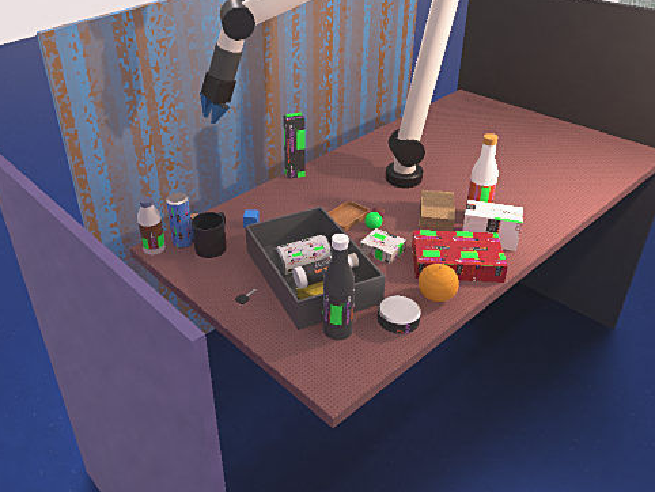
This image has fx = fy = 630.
The distance between the lens and the spot at pixel column 329, row 306 is 4 ft.
Looking through the camera, the can @ column 180, row 219 is about 5 ft away.
The camera is separated from the spot at pixel column 382, row 322 by 4 ft.
Between the box @ column 294, row 146 and the spot at pixel column 386, row 61, the one that lies farther from the camera is the spot at pixel column 386, row 61.
Of the pair the spot at pixel column 419, row 317 and the spot at pixel column 188, row 238, the one farther out is the spot at pixel column 188, row 238.
Along the camera's viewing axis, the bottle @ column 339, row 291 is 4 ft out.
